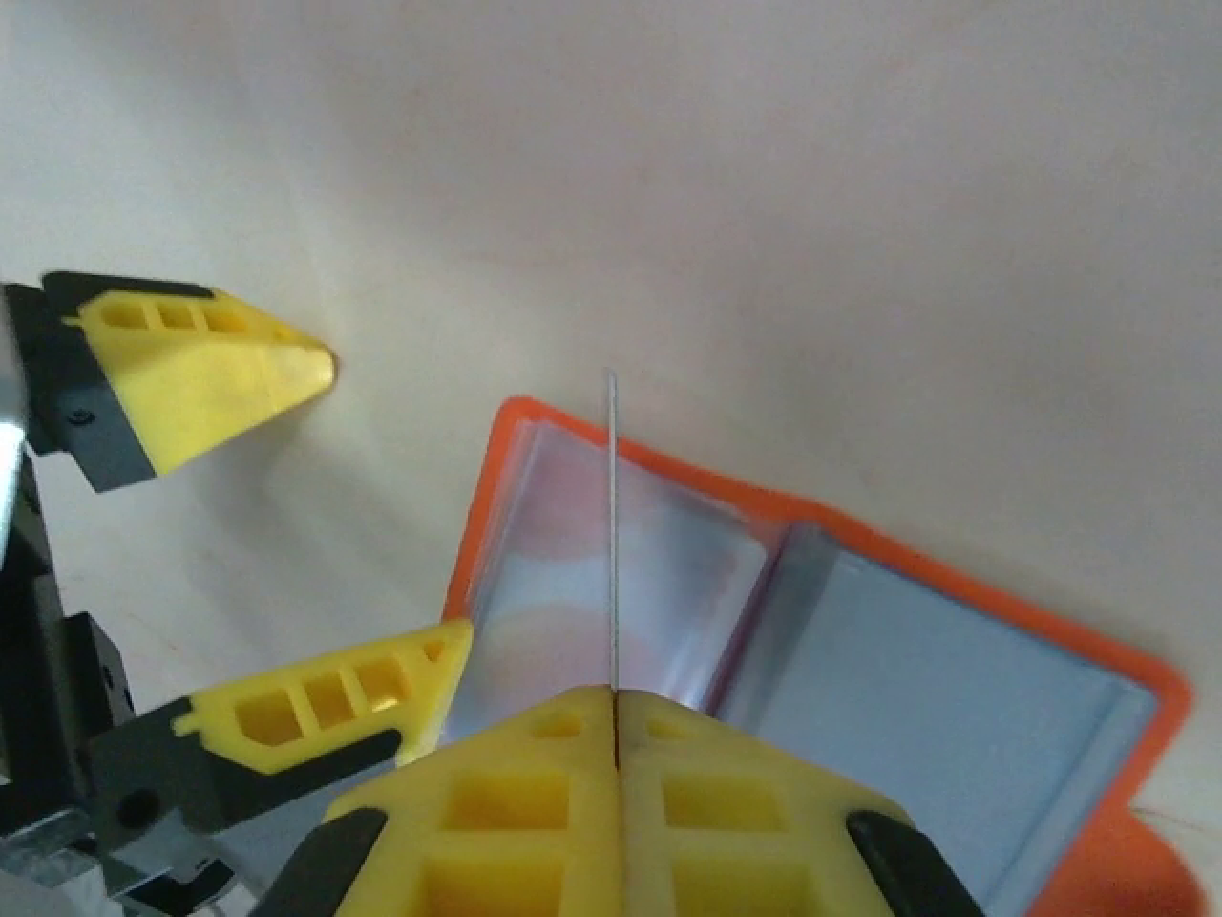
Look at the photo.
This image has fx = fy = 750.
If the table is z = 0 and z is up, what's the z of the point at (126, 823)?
102 millimeters
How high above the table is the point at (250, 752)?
84 millimeters
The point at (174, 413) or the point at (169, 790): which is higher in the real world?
The point at (169, 790)
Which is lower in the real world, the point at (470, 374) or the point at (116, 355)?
The point at (470, 374)
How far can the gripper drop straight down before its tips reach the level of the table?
83 millimeters
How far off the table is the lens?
159 millimeters
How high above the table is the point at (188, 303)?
33 millimeters
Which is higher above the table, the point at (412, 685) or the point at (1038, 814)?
The point at (412, 685)
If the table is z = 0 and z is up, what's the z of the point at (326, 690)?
64 millimeters
